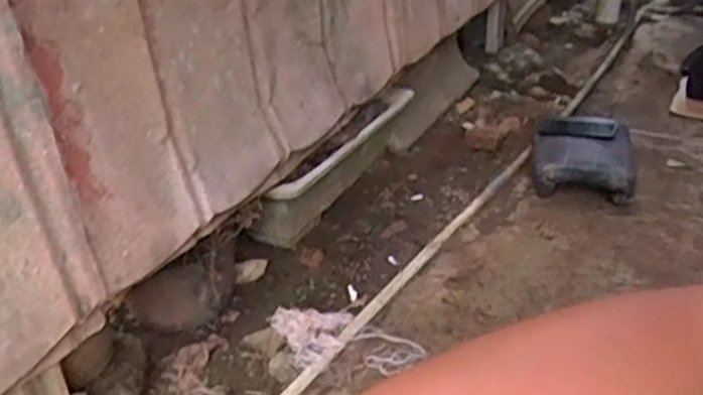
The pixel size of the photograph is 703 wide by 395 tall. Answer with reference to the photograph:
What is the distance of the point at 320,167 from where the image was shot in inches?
51.47

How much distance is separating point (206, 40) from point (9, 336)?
1.429 ft

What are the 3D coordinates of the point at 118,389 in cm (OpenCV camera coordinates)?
(-32.4, 26.7, 97.2)

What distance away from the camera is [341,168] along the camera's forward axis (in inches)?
56.44

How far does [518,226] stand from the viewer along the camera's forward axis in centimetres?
138.4

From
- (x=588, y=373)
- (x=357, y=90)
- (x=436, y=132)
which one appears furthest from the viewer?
(x=436, y=132)

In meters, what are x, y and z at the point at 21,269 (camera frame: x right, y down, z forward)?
(-0.327, 0.071, 0.693)

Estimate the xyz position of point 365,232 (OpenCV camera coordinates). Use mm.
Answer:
(27, 69, 1384)

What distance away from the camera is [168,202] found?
0.870 meters

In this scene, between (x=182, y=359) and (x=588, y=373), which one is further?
(x=182, y=359)

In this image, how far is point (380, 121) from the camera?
1.474m

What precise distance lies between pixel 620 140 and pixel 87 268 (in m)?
1.131

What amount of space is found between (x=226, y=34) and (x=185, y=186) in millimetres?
221

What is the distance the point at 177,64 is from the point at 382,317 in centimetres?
53.7

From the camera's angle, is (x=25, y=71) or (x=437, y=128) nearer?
(x=25, y=71)

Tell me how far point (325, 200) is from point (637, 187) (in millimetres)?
648

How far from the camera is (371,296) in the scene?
1207 mm

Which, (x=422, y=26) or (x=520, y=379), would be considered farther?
(x=422, y=26)

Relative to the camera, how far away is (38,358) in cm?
73.0

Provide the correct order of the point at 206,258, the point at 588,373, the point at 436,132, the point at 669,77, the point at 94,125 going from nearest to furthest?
the point at 588,373 < the point at 94,125 < the point at 206,258 < the point at 436,132 < the point at 669,77

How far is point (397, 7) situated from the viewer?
1.382 meters

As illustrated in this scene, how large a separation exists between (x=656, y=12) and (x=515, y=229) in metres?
1.639

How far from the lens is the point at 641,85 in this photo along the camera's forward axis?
1.972 m
